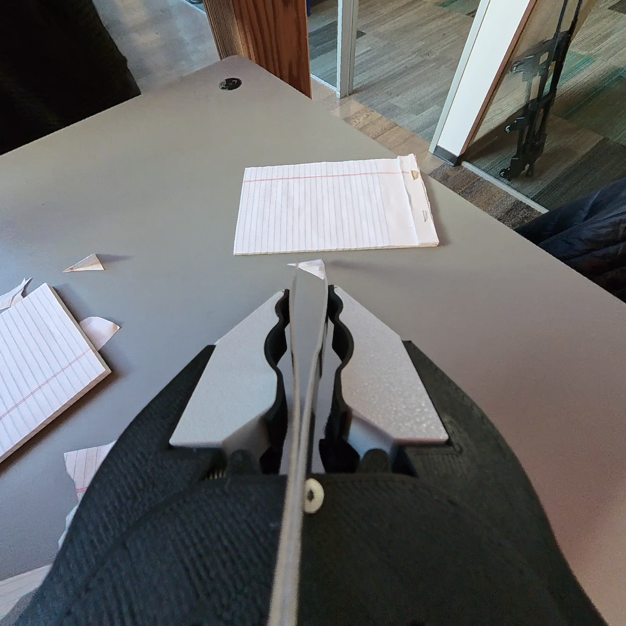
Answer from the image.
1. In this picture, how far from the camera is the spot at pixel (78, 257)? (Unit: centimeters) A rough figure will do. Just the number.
28
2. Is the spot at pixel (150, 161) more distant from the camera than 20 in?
nope
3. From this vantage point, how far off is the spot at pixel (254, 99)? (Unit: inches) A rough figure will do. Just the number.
15
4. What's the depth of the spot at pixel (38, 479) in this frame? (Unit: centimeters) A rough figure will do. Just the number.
19
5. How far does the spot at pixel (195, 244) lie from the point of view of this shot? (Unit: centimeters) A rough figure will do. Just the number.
28
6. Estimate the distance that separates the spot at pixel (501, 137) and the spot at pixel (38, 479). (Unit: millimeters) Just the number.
2619
